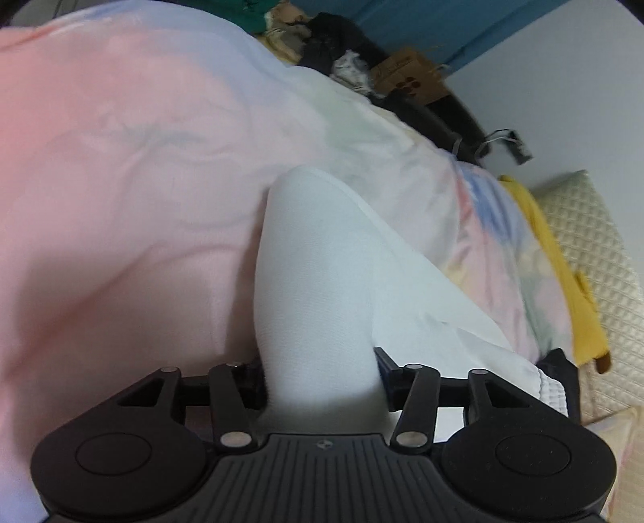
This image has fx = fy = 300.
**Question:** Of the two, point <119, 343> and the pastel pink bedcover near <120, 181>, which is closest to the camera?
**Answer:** point <119, 343>

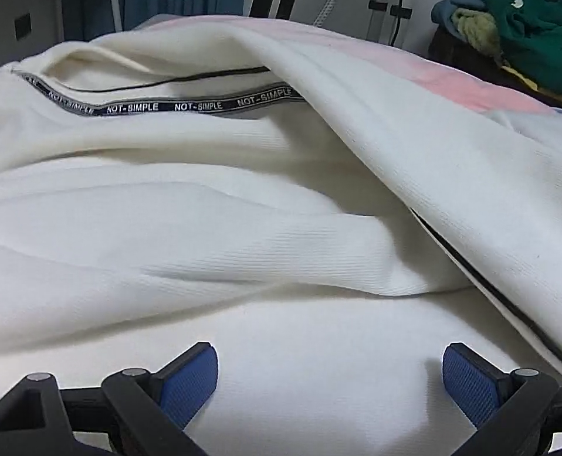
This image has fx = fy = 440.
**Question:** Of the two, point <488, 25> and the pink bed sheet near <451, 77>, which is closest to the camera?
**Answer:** the pink bed sheet near <451, 77>

